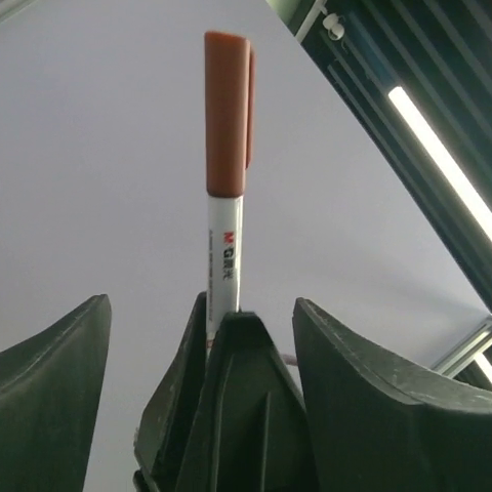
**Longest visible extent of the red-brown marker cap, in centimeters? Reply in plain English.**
That's around 4.1 cm.

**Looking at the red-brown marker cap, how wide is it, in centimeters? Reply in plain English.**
About 1.2 cm.

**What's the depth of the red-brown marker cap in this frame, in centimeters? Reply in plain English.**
Maybe 10.7 cm.

